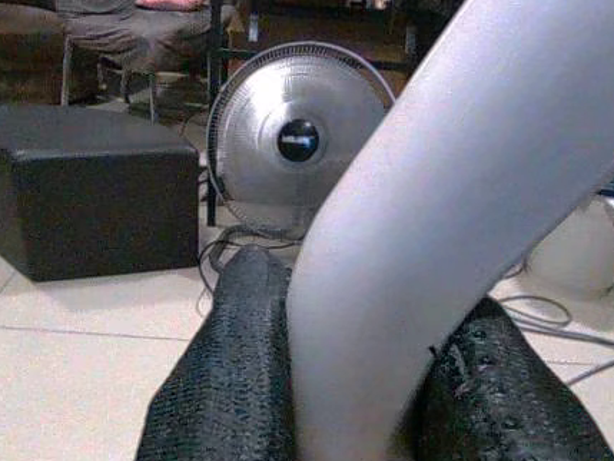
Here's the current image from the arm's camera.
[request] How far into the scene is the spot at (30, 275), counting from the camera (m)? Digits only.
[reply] 1.171
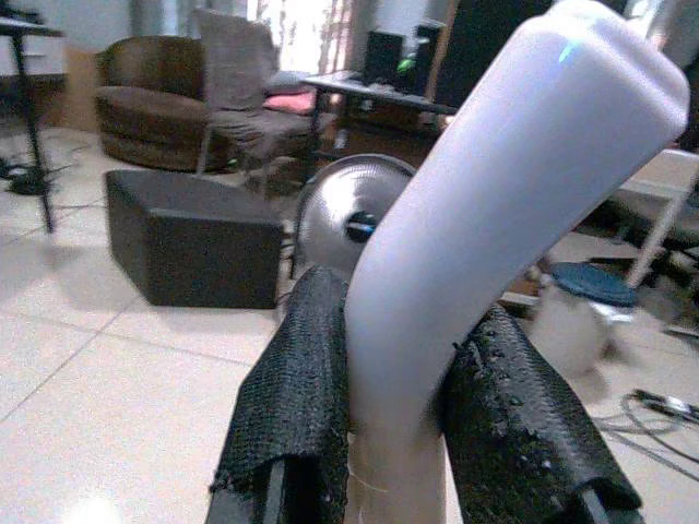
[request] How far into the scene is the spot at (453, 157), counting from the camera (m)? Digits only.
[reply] 0.065
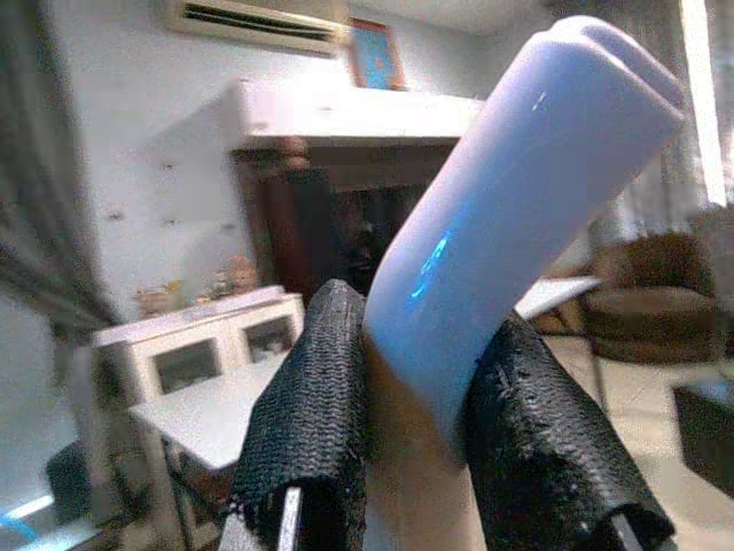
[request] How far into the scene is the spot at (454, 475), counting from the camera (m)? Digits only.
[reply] 0.080
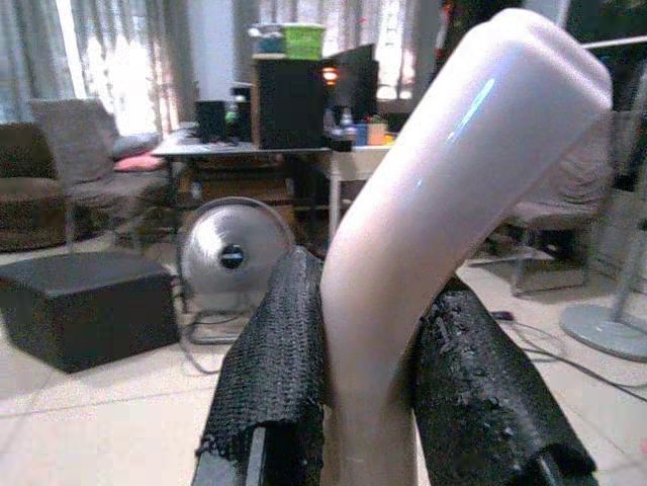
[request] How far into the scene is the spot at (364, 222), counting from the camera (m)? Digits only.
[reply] 0.070
